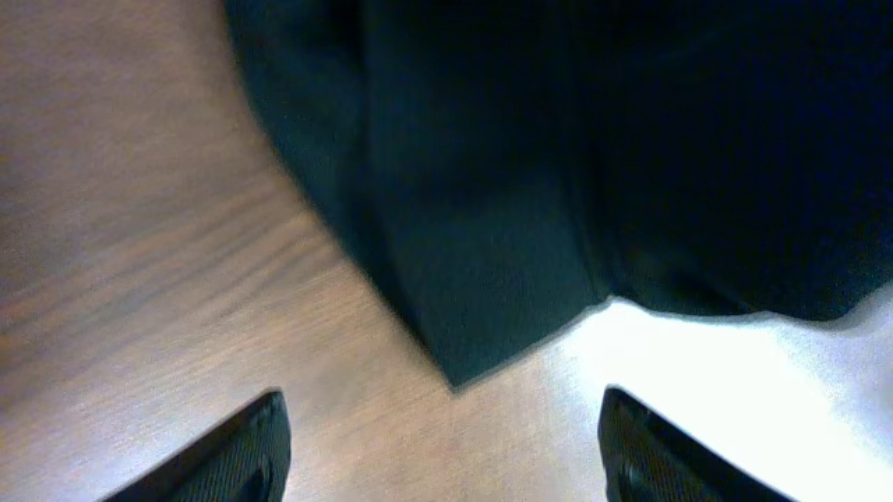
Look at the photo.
Query: To get my fingers lined up with the black garment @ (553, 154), which way and how far do I move sideways in centimeters? Reply in plain English.
Result: 4.0 centimetres right, approximately.
Query: Would a 20 centimetres advance of the TCP along its approach vector fall short of the black garment? Return a boolean.
Result: false
